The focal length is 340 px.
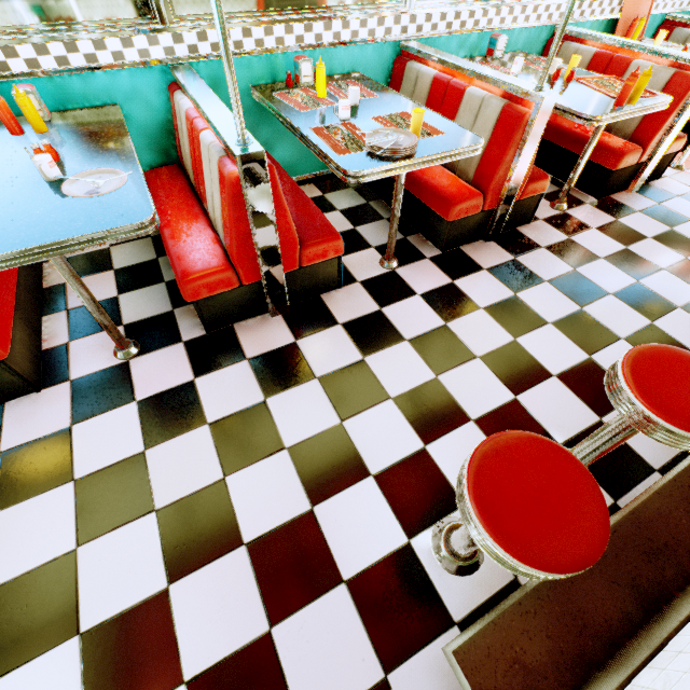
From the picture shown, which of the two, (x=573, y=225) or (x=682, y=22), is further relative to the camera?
(x=682, y=22)

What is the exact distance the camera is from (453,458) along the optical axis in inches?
71.9

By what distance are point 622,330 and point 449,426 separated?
1548 millimetres

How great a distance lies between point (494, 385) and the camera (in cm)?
212

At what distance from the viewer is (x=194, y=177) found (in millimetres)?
2463

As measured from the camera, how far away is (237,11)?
98.3 inches

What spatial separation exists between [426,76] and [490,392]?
106 inches

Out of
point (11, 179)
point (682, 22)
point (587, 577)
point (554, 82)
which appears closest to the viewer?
point (587, 577)

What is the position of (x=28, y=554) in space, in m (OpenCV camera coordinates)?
(-1.40, 0.93, 1.52)

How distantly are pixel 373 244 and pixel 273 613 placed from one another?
2602mm

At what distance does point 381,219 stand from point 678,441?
2.72 metres

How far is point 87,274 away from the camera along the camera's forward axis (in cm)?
270

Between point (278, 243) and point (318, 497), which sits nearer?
point (318, 497)

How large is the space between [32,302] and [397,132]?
2.66 metres

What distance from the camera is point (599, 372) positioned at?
2191 mm

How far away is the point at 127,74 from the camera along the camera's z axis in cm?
244

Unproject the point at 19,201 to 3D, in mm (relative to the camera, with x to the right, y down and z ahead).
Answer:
(-1553, -688, 1648)

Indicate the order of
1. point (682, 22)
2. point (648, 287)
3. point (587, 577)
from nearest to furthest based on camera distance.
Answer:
1. point (587, 577)
2. point (648, 287)
3. point (682, 22)

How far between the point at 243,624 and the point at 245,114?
11.4 ft

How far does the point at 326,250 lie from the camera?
231 centimetres

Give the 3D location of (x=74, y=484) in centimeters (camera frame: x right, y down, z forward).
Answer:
(-134, 69, 171)

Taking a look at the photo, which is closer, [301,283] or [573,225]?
[301,283]

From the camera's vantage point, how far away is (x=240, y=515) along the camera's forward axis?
1635 millimetres
